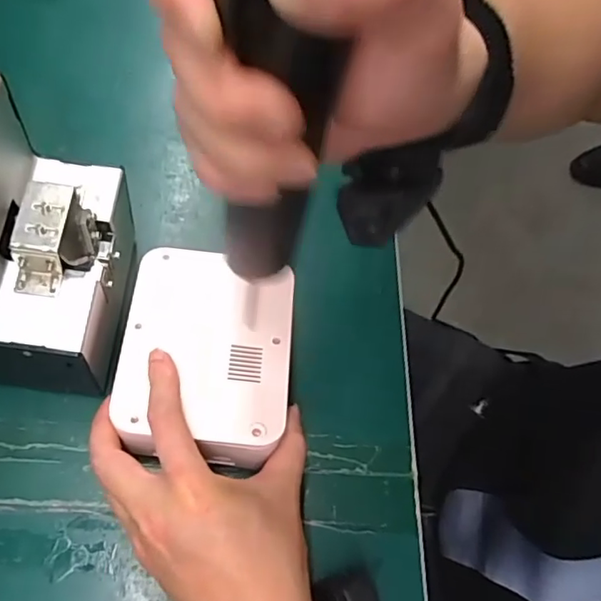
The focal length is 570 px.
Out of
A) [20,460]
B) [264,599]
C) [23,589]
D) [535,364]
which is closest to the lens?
[264,599]

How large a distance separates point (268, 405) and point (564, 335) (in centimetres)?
123.0

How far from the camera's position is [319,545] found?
1.112 feet

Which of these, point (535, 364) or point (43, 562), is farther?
point (535, 364)

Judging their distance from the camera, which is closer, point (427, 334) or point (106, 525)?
point (106, 525)

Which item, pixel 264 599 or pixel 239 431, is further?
pixel 239 431

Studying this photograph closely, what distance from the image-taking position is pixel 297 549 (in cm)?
28.1

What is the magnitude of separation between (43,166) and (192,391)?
0.165 metres

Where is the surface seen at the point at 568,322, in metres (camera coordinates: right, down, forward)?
(0.579, 0.063, 1.399)

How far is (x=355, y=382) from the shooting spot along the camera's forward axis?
0.385 metres

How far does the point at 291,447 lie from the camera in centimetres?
31.8

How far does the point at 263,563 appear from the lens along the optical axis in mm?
262

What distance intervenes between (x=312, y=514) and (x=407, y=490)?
6.2 centimetres

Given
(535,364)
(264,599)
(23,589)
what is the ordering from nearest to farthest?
(264,599), (23,589), (535,364)

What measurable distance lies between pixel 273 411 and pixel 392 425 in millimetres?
101

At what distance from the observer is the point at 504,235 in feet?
4.614

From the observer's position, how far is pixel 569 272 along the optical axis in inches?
55.56

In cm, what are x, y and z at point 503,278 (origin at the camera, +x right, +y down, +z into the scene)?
(44.5, -3.8, 141.2)

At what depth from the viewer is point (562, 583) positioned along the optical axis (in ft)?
1.033

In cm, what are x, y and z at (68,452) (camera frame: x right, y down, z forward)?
(-14.9, 9.9, 33.8)

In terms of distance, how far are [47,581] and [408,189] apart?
291 mm

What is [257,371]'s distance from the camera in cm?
32.8

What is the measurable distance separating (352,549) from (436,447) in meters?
0.175
